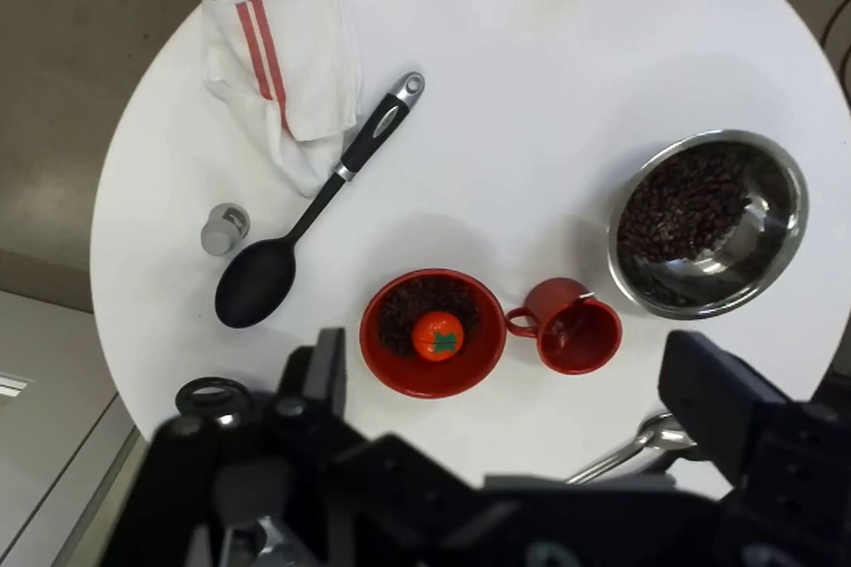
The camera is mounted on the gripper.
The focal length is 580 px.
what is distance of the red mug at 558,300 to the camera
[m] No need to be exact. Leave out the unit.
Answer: 0.65
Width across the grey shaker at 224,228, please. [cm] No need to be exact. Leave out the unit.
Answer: 4
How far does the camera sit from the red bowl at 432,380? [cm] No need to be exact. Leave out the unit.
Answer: 68
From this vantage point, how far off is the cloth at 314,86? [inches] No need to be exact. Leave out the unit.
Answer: 23
